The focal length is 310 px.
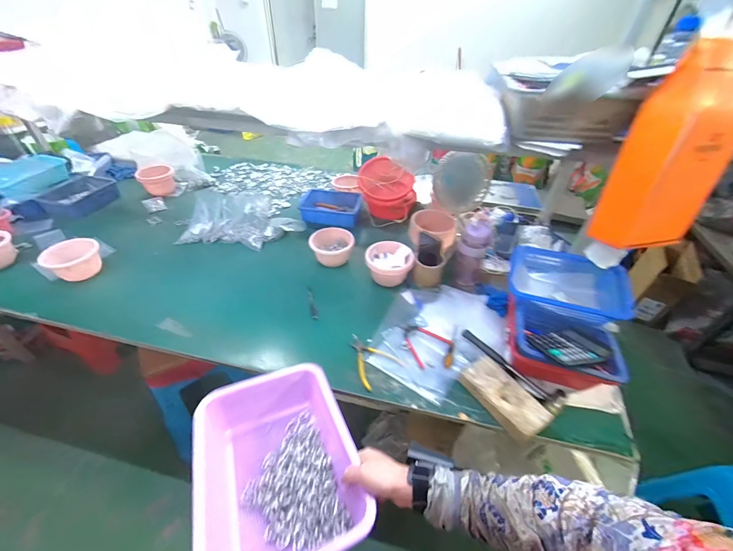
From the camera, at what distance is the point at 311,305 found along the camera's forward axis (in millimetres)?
970

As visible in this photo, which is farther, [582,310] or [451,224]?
[451,224]

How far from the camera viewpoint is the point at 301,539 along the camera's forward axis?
44.5cm

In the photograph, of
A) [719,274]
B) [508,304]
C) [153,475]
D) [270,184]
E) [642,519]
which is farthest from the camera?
[719,274]

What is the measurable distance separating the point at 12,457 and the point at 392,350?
5.407 ft

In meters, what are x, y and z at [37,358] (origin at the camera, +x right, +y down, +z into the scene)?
(-1.657, 0.417, 1.575)

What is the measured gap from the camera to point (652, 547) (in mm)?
257

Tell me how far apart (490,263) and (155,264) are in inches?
47.43

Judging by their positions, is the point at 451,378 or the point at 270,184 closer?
the point at 451,378

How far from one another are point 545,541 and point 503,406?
359 mm

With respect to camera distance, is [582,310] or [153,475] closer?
[582,310]

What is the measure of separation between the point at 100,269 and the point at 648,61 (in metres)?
1.627

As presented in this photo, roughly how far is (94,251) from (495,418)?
4.238 feet

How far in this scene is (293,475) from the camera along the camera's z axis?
1.670 ft

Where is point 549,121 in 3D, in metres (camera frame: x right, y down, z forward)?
(0.412, -0.347, 0.704)

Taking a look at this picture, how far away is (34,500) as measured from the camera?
1154 millimetres

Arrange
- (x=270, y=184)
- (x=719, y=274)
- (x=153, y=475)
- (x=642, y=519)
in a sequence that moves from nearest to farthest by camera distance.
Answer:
(x=642, y=519) → (x=153, y=475) → (x=270, y=184) → (x=719, y=274)

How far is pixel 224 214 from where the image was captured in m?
1.174

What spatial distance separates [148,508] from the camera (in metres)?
1.158

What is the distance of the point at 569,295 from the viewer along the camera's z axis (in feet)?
3.031

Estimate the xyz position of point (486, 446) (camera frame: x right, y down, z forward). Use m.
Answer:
(0.341, 0.485, 0.885)

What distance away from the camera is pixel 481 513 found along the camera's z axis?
378 mm

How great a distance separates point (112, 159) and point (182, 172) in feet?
1.375
